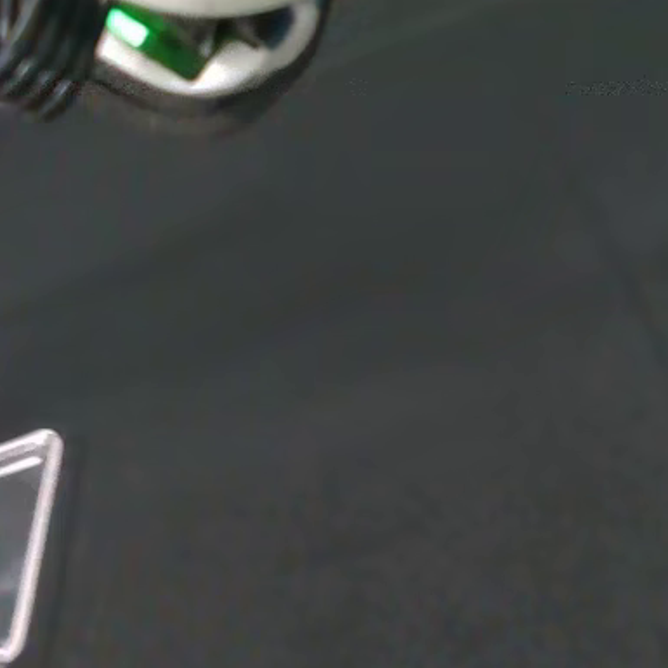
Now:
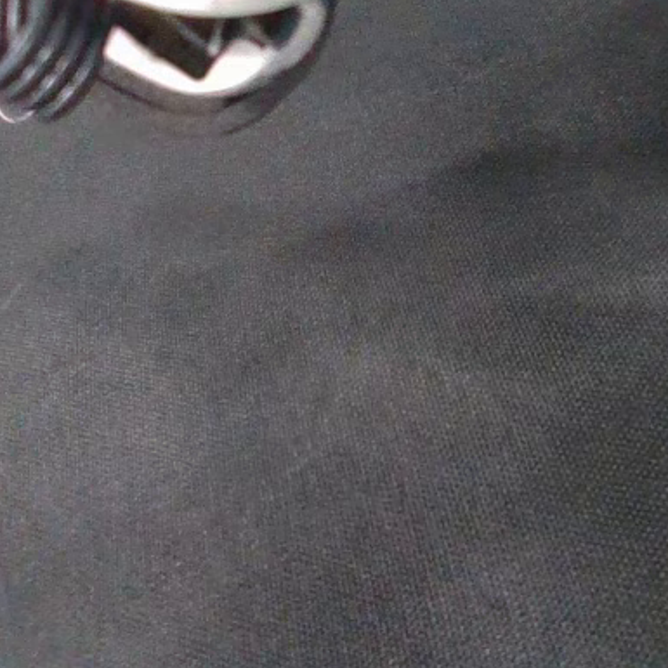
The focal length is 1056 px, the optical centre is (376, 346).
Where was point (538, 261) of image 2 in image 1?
[664, 581]
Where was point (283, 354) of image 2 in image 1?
[502, 625]
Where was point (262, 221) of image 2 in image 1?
[476, 531]
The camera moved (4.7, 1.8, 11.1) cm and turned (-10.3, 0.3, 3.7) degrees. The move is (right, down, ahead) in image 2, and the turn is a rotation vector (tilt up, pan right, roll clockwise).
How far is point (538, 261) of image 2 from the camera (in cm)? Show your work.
Same point in image 1: (664, 581)
Lens distortion: small
Corrected for the turn = (664, 581) rotated by (10.3, -0.3, -3.7) degrees = (660, 369)
Shift in x = 660 - 538 = 122 px
Pixels from centre = 660 - 376 = 284 px
Depth = (focal length · move right - pixels from centre · move ahead) / shift = (1056 · 4.7 - 284 · 11.1) / 122 = (4963.2 - 3152.4) / 122 = 1810.8 / 122 = 14.8 cm
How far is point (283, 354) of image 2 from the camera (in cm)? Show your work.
Same point in image 1: (502, 625)
Lens distortion: small
Corrected for the turn = (502, 625) rotated by (10.3, -0.3, -3.7) degrees = (504, 421)
Shift in x = 504 - 283 = 221 px
Pixels from centre = 504 - 376 = 128 px
Depth = (focal length · move right - pixels from centre · move ahead) / shift = (1056 · 4.7 - 128 · 11.1) / 221 = (4963.2 - 1420.8) / 221 = 3542.4 / 221 = 16.0 cm
